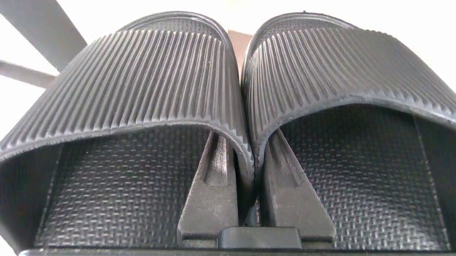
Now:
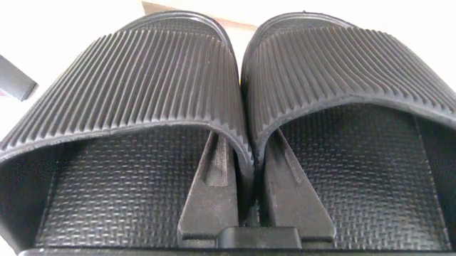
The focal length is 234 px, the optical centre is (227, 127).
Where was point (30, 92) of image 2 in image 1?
hidden
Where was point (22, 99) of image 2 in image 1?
hidden
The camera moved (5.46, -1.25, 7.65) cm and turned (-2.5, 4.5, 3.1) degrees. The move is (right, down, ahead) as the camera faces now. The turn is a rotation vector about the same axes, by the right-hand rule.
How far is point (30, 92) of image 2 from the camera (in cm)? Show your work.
In image 1: hidden, so can't triangulate
Depth ≈ 34.5 cm
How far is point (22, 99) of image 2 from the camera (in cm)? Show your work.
In image 1: hidden, so can't triangulate
Depth ≈ 36.1 cm
